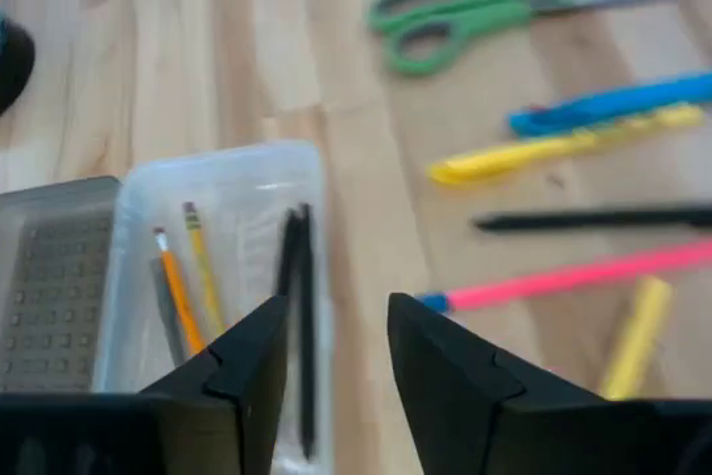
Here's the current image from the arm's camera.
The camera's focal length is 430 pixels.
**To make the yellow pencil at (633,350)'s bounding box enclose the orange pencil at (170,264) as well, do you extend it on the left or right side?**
Left.

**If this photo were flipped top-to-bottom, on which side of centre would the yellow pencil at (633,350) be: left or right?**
Right.

